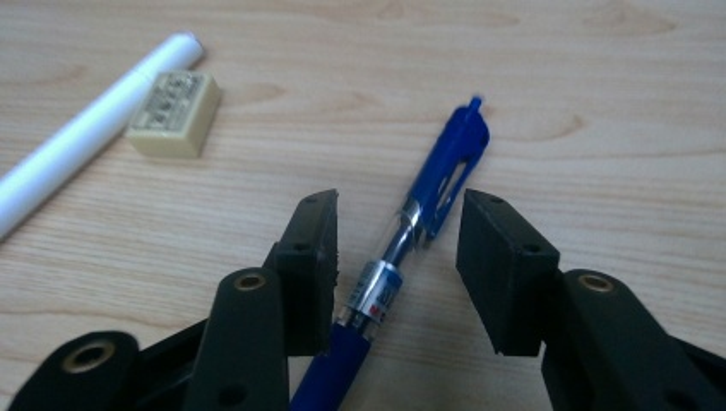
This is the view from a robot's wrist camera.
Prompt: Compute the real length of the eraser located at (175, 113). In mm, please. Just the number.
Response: 35

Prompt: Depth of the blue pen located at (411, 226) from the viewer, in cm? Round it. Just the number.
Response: 11

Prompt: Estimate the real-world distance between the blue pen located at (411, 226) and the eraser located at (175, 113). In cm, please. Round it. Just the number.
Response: 9

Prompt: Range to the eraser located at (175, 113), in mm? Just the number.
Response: 131

